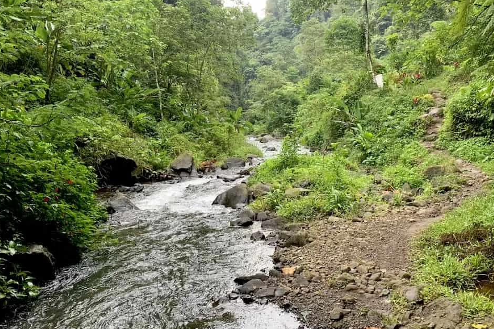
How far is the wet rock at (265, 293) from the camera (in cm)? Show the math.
Edges: (255, 293), (275, 292)
Real size ≈ 25.5 cm
Size in pixels = √((275 - 255)² + (293 - 292)²) = 20 px
Focal length ≈ 350 px
Distance from the camera = focal length × real size / size in pixels = 350 × 25.5 / 20 = 446.2 cm
